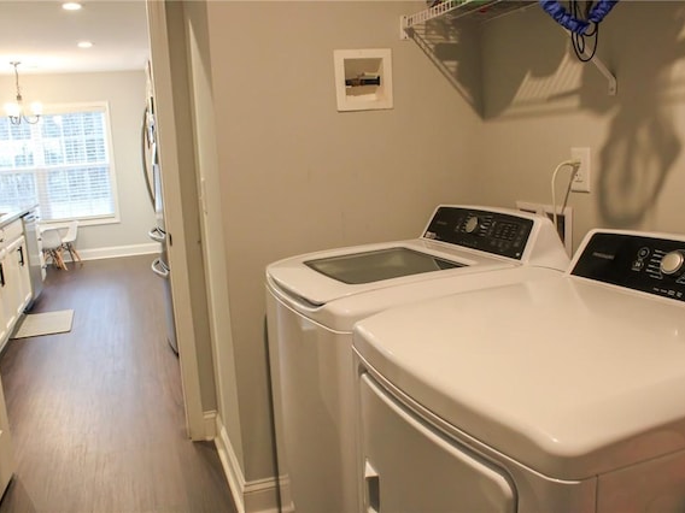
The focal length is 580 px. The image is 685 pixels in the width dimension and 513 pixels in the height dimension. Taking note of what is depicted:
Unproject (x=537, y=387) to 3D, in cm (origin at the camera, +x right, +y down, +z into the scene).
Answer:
(26, 17, 77)

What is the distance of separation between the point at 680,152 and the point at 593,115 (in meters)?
0.28

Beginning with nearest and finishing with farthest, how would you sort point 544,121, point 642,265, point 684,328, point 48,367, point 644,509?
1. point 644,509
2. point 684,328
3. point 642,265
4. point 544,121
5. point 48,367

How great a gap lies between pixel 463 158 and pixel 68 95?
690 cm

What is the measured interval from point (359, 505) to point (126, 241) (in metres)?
7.36

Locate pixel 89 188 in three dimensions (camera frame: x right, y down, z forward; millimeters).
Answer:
(-3417, -921, 7761)

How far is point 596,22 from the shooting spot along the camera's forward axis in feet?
4.12

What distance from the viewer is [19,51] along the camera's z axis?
5638mm

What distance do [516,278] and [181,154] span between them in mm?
1664

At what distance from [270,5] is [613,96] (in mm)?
1006

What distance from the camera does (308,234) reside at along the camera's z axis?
6.24ft

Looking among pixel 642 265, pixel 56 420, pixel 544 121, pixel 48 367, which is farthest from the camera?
pixel 48 367

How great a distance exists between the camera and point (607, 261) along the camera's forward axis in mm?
1281

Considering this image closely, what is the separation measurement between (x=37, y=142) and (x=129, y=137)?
1.17 m

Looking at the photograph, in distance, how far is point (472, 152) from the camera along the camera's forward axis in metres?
2.05

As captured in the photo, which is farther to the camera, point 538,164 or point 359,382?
point 538,164

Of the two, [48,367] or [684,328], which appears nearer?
[684,328]

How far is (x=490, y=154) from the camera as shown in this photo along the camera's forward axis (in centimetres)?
201

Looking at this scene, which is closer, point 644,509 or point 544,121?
point 644,509

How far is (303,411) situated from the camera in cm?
145

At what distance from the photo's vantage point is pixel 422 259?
1.68 m

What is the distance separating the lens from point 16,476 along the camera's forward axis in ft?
8.12

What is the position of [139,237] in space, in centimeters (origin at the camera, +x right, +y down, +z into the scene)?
(-280, -26, 793)
